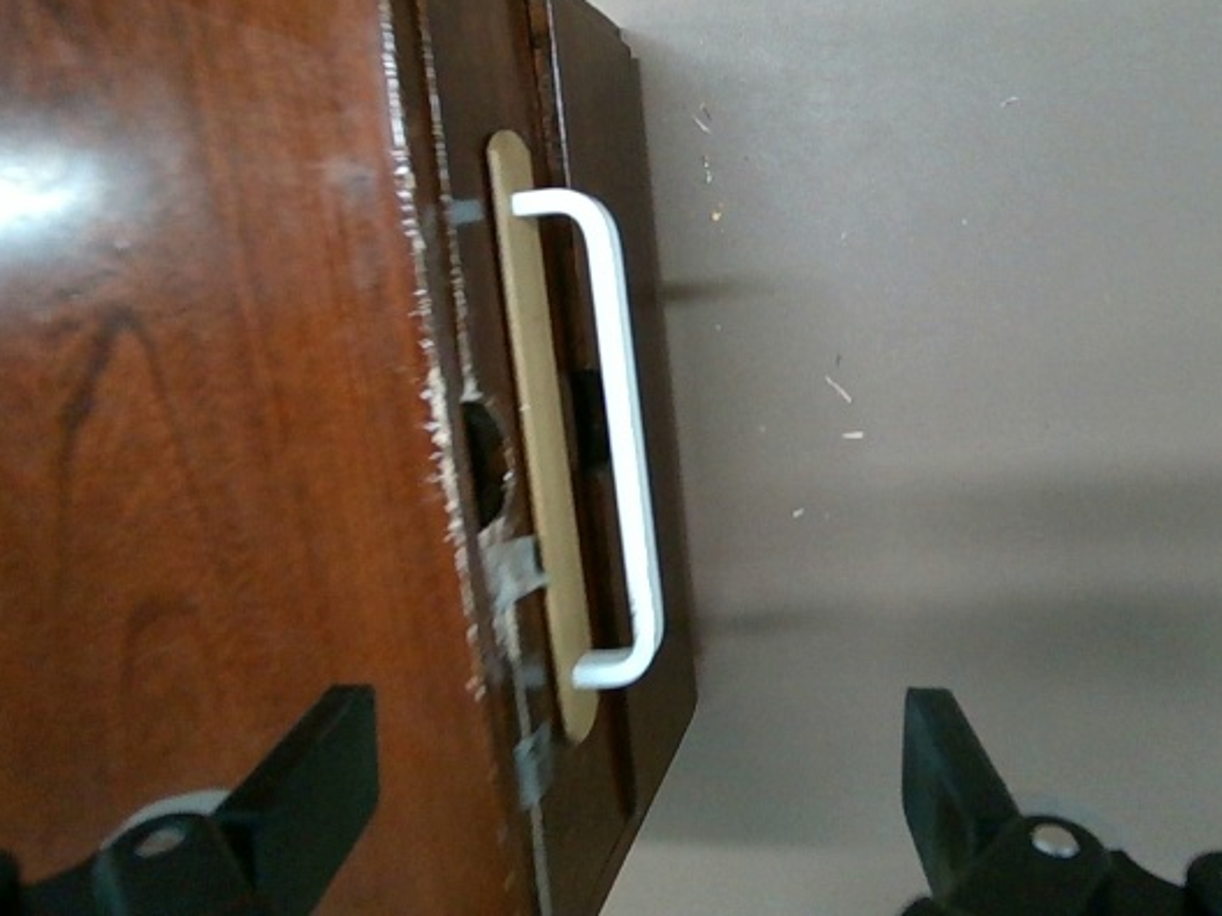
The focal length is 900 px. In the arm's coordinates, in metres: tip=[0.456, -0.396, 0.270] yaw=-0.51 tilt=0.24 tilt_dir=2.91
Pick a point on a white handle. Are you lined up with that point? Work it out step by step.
White handle: pixel (601, 671)
Where the gripper would land: (810, 409)
Error right in the picture ~ -0.051 m
Error up in the picture ~ -0.056 m
Picture right, in the arm's axes = (cos(yaw), sin(yaw)) = (cos(-0.51), sin(-0.51)) = (0.873, -0.488)
Picture up, in the arm's axes = (-sin(yaw), cos(yaw)) = (0.488, 0.873)
Move = error right * picture right + error up * picture up = -0.051 * (0.873, -0.488) + (-0.056) * (0.488, 0.873) = (-0.072, -0.024) m
New position = tip + move = (0.456, -0.396) + (-0.072, -0.024) = (0.384, -0.420) m
Length of the move = sqrt((-0.072)**2 + (-0.024)**2) = 0.076 m
Lined up (within 0.02 m)? 0.076 >= 0.02, so no
